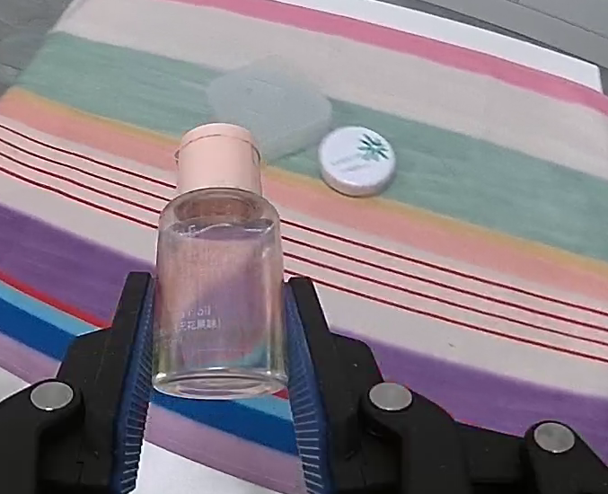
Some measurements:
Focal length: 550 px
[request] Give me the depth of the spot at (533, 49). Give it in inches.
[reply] 20 in
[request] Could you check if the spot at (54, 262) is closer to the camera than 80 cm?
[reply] yes
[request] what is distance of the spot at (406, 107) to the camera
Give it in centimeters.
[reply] 46 cm
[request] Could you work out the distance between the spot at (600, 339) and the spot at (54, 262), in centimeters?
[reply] 40 cm
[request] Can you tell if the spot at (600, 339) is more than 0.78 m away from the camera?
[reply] no
